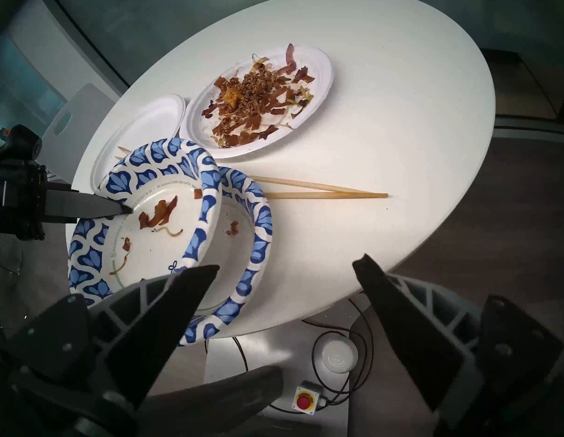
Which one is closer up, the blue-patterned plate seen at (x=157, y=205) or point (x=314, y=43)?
blue-patterned plate seen at (x=157, y=205)
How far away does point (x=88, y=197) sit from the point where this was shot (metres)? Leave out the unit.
0.196
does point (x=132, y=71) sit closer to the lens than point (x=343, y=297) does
No
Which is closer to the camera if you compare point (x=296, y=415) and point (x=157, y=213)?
point (x=157, y=213)
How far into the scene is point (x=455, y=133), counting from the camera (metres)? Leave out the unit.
0.212
